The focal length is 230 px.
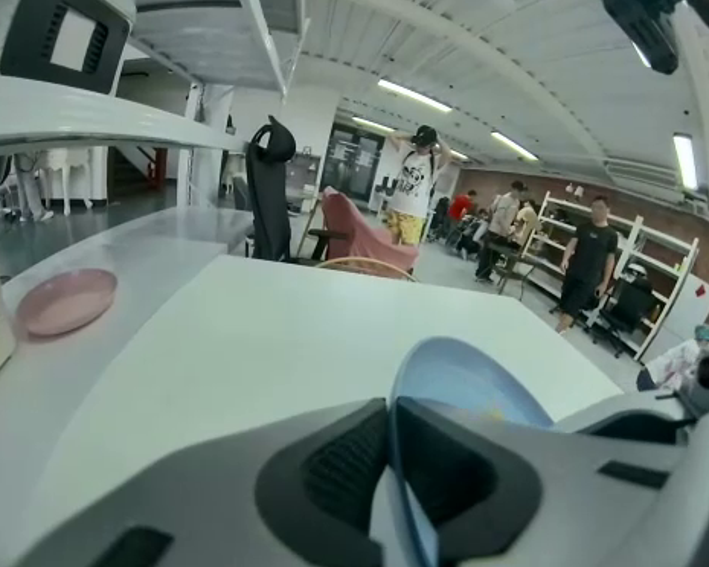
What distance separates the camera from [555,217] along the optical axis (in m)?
3.533

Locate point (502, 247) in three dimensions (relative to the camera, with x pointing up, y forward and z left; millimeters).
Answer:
(550, 2953, -2162)

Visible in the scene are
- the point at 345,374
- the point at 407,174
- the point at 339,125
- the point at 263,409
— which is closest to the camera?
the point at 263,409

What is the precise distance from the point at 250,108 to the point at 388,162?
2.926 m

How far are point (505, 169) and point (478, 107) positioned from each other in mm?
2113

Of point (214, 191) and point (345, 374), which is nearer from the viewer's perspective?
point (345, 374)

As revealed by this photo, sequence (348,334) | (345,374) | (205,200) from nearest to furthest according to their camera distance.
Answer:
(345,374), (348,334), (205,200)

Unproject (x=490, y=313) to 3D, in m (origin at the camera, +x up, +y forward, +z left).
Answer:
(-0.069, 0.475, -0.313)

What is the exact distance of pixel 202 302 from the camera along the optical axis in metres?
0.321

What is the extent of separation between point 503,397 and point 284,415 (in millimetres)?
210

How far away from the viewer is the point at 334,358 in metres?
0.279

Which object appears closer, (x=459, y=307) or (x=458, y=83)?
(x=459, y=307)

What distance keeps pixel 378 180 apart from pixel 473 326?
4.939m

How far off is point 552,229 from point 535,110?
2.532 m

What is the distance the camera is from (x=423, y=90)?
10.394ft

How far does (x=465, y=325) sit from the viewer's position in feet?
1.329

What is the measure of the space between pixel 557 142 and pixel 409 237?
3.774 meters

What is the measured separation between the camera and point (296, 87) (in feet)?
12.144

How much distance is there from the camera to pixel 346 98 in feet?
14.234

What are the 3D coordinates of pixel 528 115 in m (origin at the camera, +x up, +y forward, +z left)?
(2.718, 2.520, -2.602)

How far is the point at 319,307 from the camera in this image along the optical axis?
37.3 cm

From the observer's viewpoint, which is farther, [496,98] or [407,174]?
[496,98]

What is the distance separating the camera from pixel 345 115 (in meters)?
4.642
